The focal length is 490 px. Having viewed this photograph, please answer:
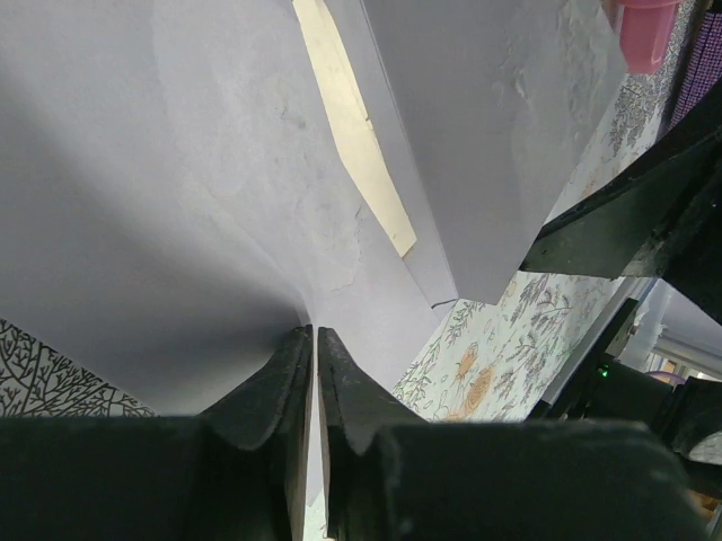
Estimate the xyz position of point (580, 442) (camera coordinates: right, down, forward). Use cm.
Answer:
(1.5, 1.2, 3.4)

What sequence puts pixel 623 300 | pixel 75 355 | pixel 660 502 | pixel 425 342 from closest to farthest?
pixel 660 502 → pixel 75 355 → pixel 425 342 → pixel 623 300

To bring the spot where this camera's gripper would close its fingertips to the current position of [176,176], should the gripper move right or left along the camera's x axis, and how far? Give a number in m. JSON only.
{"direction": "left", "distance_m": 0.024}

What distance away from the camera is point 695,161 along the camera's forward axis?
0.590ft

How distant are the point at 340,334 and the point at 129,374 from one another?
0.242ft

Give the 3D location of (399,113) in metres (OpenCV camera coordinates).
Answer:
(0.011, -0.048, 0.150)

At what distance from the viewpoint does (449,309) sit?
22.5 cm

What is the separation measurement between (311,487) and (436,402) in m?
0.087

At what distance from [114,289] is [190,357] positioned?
0.030 meters

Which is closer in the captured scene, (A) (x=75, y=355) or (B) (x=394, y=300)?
(A) (x=75, y=355)

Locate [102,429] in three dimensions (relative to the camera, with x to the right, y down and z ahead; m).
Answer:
(-0.018, 0.011, 0.032)

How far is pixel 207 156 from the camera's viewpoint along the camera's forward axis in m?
0.106

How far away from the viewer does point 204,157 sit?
10.5cm

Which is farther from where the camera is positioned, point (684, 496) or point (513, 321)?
point (513, 321)

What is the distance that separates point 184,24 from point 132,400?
0.086m

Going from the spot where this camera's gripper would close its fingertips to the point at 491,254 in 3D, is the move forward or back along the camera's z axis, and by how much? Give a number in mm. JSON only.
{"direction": "forward", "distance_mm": 37}

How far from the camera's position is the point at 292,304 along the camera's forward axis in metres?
0.143

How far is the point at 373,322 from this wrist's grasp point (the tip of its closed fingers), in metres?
0.037

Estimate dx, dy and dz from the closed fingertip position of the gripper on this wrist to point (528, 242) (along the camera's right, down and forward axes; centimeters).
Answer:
(7.5, -3.0, 2.9)

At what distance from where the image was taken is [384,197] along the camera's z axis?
0.520ft

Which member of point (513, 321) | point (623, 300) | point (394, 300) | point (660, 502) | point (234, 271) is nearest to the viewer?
point (660, 502)

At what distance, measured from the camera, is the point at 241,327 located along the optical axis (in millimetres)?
131

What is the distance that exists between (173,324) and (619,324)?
488 mm

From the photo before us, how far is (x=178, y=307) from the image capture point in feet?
0.373

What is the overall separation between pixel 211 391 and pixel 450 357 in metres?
0.145

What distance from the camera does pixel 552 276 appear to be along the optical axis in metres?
0.320

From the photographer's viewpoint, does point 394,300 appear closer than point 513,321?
Yes
